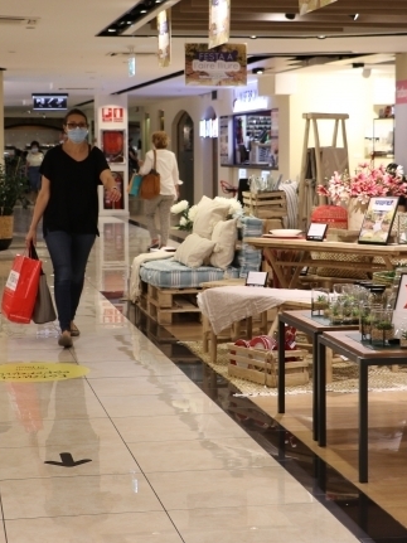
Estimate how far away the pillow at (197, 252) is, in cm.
882.8
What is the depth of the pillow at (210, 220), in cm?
914.1
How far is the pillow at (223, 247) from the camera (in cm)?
878.1
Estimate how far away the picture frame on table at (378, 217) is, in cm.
779.7
